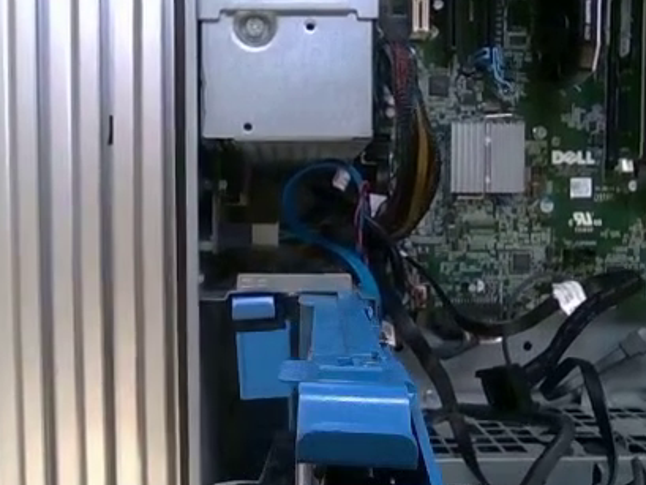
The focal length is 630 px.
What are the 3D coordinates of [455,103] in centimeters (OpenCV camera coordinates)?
(7.8, -8.2, 37.7)

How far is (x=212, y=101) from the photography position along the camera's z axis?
0.744ft

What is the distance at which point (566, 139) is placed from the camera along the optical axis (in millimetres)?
382

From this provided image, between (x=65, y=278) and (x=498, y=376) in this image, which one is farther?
(x=65, y=278)

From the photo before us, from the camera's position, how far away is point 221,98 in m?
0.227

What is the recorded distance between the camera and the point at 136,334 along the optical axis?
1.289ft

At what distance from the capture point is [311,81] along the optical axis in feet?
0.751

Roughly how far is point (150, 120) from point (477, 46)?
0.204 meters

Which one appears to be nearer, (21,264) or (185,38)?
(185,38)

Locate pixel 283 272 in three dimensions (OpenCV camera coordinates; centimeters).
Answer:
(-1.7, 1.3, 26.8)

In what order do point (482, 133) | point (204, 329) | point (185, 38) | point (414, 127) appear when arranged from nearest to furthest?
point (185, 38)
point (204, 329)
point (414, 127)
point (482, 133)

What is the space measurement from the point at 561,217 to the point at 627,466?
0.147 meters

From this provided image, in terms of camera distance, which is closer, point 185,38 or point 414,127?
point 185,38

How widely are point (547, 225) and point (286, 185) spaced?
17.3 centimetres

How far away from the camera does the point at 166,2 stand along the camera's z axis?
1.285 feet

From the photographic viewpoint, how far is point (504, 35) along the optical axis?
37.7cm

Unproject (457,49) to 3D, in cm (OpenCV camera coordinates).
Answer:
(7.8, -11.3, 37.4)

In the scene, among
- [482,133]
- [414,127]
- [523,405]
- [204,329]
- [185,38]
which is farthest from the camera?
[482,133]

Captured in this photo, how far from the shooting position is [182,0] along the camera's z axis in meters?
0.221

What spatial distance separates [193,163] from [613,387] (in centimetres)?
31.4

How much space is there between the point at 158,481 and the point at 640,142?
358 millimetres

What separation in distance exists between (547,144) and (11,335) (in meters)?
0.353

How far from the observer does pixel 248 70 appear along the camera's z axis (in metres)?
0.228
